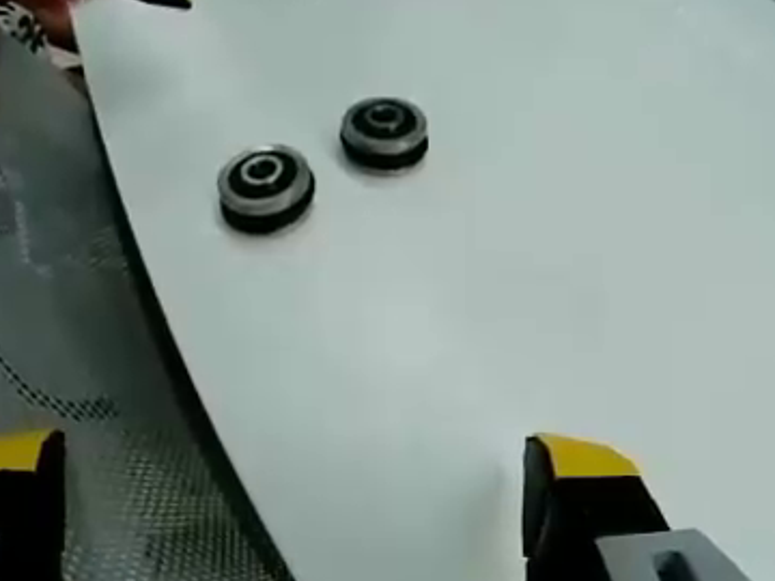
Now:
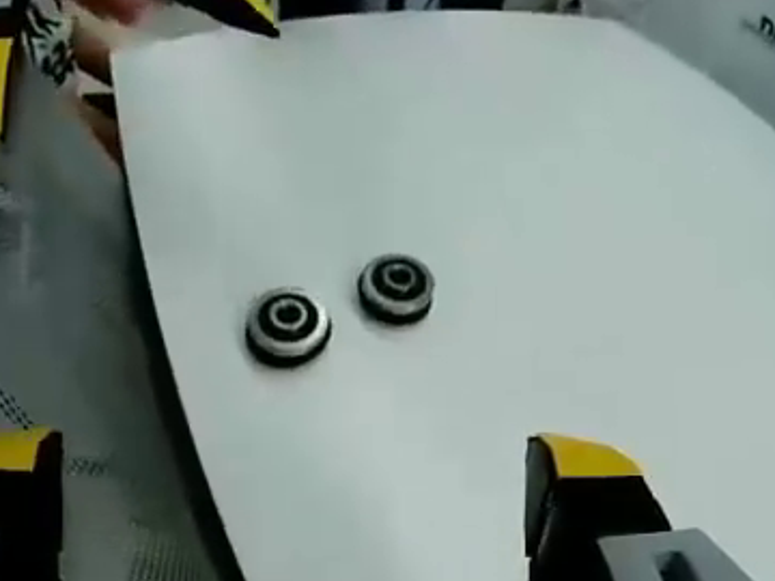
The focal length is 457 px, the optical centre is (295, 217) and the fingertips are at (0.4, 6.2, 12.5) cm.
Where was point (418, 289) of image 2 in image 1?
[408, 126]
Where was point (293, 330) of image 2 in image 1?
[269, 184]
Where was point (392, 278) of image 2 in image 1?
[376, 118]
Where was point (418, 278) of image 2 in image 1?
[406, 116]
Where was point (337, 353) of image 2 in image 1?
[323, 208]
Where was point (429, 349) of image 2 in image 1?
[425, 194]
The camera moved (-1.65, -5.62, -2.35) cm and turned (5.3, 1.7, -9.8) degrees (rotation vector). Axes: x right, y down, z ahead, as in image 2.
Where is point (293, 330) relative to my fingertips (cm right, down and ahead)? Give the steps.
Match in image 1: (269, 184)
Lens distortion: small
With the camera's turn undone = (269, 184) rotated by (-5.3, -1.7, 9.8) degrees = (258, 221)
Shift in y = 221 − 330 = -109 px
Pixels from centre = 221 − 217 = 4 px
Depth = (focal length × move down − pixels from centre × move ahead) ÷ shift = (457 × (-5.62) − 4 × (-2.35)) ÷ (-109) = (-2568.34 − (-9.4)) ÷ (-109) = -2558.94 ÷ (-109) = 23.5 cm
Right of the camera = (x − centre x) × depth ÷ focal length = (293 − 295) × 23.5 ÷ 457 = -0.1 cm
Down from the camera = (y − centre y) × depth ÷ focal length = (330 − 217) × 23.5 ÷ 457 = 5.8 cm
Offset = (right, down, depth) − fingertips = (-0.1, 5.8, 23.5) − (0.4, 6.2, 12.5) = (-0.5, -0.4, 11.0) cm
Between the fingers? no
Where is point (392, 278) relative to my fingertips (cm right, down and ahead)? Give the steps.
Match in image 1: (376, 118)
Lens distortion: small
With the camera's turn undone = (376, 118) rotated by (-5.3, -1.7, 9.8) degrees = (373, 175)
Shift in y = 175 − 278 = -103 px
Pixels from centre = 175 − 217 = -42 px
Depth = (focal length × move down − pixels from centre × move ahead) ÷ shift = (457 × (-5.62) − (-42) × (-2.35)) ÷ (-103) = (-2568.34 − 98.7) ÷ (-103) = -2667.04 ÷ (-103) = 25.9 cm
Right of the camera ≈ 5.6 cm
Down from the camera ≈ 3.6 cm
Offset = (right, down, depth) − fingertips = (5.6, 3.6, 25.9) − (0.4, 6.2, 12.5) = (5.2, -2.6, 13.4) cm
Between the fingers? no
